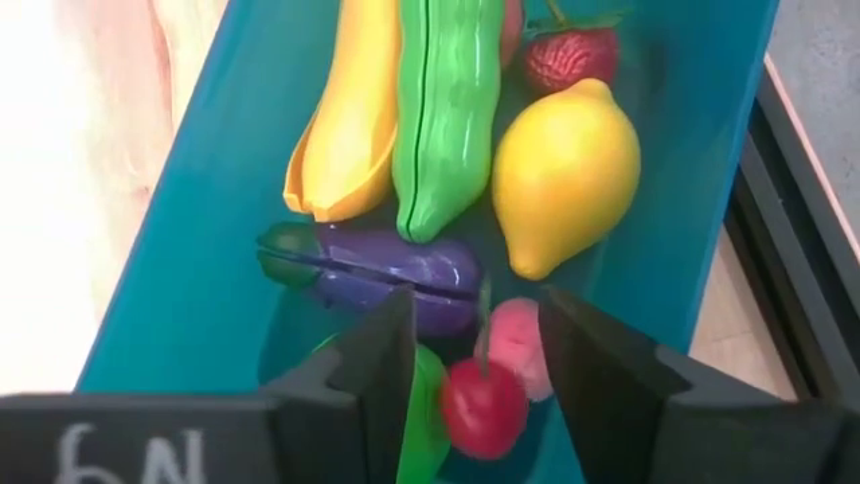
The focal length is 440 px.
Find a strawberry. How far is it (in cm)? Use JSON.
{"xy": [571, 57], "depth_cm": 13.7}
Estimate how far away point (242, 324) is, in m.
0.152
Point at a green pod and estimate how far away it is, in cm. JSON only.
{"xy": [444, 109], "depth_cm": 12.9}
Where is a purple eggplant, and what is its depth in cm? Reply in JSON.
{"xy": [390, 269], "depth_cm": 13.0}
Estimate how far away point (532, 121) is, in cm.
12.9
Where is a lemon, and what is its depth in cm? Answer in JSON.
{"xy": [565, 175], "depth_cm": 12.4}
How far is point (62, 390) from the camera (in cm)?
17.4
